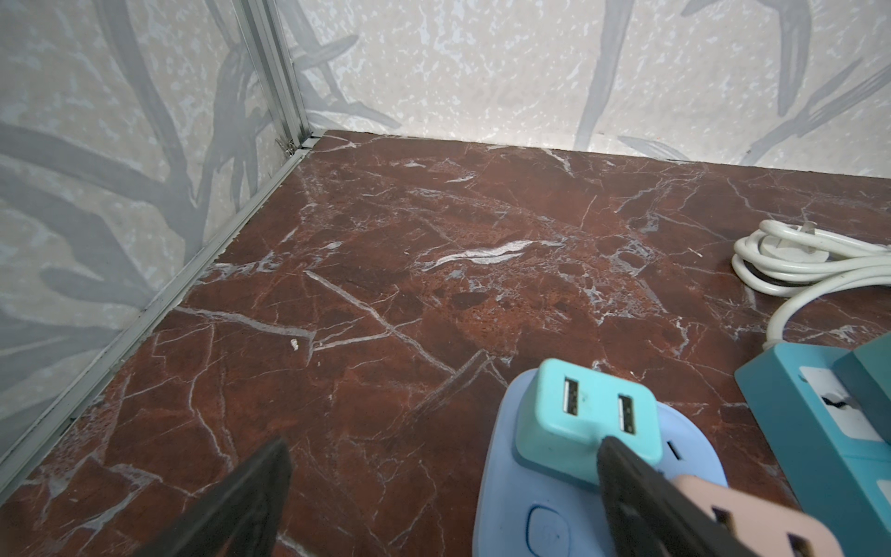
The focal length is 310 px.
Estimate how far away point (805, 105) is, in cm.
34.9
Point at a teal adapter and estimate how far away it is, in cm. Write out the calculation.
Pixel: (586, 414)
Opposite edges: (577, 479), (608, 374)
Size in the image = sqrt((608 - 577)^2 + (479 - 374)^2) = 109 px
Physical size: about 4.0 cm
Distance from the camera = focal length * physical size / size in the image = 310 * 4.0 / 109 = 11.4 cm
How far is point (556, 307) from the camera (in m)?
0.228
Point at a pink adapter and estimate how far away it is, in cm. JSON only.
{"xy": [752, 515], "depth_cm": 8.6}
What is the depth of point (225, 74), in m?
0.341
